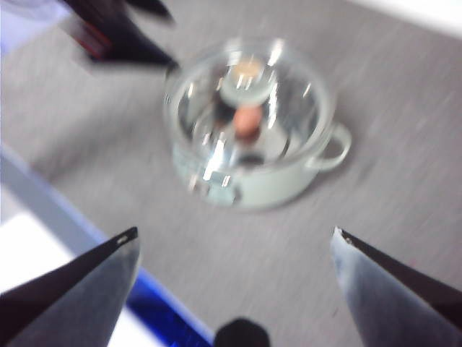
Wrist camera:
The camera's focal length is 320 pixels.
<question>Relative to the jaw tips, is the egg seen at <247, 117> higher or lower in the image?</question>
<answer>higher</answer>
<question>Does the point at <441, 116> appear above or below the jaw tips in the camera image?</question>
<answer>above</answer>
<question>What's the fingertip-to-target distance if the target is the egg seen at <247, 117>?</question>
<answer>39cm</answer>
